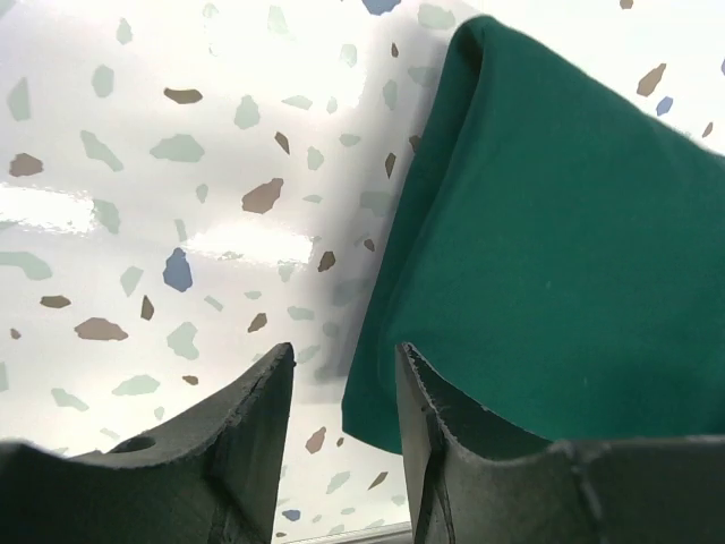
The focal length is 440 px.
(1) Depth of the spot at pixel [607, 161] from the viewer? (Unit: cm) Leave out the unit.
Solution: 21.7
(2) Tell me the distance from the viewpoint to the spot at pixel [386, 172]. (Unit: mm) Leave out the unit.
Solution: 230
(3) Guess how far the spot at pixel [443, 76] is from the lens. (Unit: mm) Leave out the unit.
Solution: 203
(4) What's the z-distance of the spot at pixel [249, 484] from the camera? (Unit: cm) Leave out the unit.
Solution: 9.2
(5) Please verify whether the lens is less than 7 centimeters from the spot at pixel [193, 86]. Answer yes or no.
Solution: No
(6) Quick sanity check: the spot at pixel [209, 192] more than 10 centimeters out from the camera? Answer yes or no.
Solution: Yes
